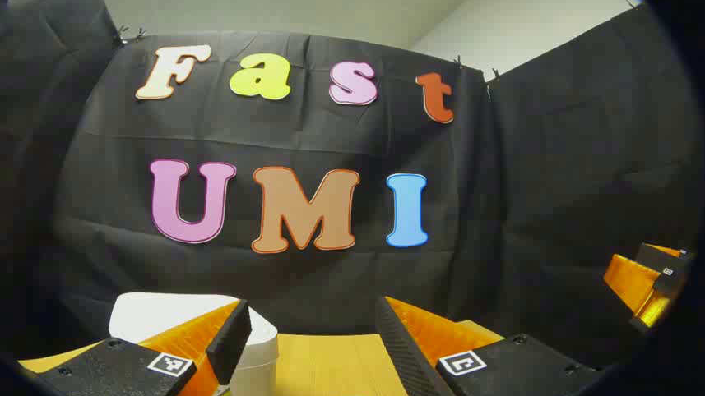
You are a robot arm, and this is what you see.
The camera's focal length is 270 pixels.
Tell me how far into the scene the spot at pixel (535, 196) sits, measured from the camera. 78.3cm
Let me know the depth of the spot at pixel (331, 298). 79.2cm
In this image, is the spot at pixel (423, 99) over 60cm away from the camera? Yep
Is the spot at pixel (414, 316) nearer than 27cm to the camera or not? Yep
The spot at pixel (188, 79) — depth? 72.3cm
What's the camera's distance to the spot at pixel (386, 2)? 148.2cm
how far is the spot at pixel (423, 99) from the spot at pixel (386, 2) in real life 139.9cm
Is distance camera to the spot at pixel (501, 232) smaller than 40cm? Nope
